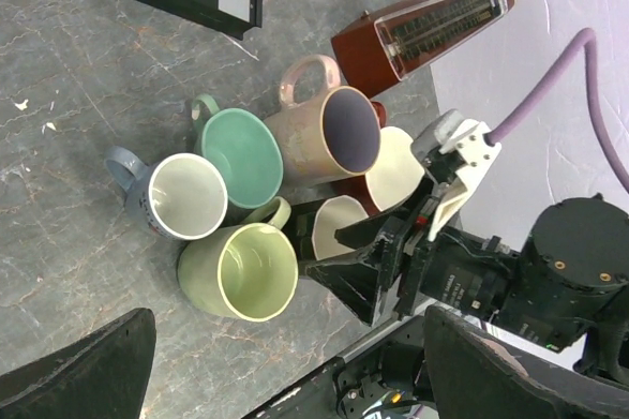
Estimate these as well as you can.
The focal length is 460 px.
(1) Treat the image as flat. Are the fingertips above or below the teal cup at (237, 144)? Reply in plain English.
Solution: The fingertips appear below the teal cup at (237, 144) in the image.
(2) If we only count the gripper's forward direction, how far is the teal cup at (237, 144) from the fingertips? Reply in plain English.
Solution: Depth-wise, along the approach, the teal cup at (237, 144) lies in front of the fingers by 12.3 in.
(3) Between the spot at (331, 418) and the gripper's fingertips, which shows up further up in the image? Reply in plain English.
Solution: In the image, the gripper's fingertips appear further up.
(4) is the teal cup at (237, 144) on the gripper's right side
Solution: no
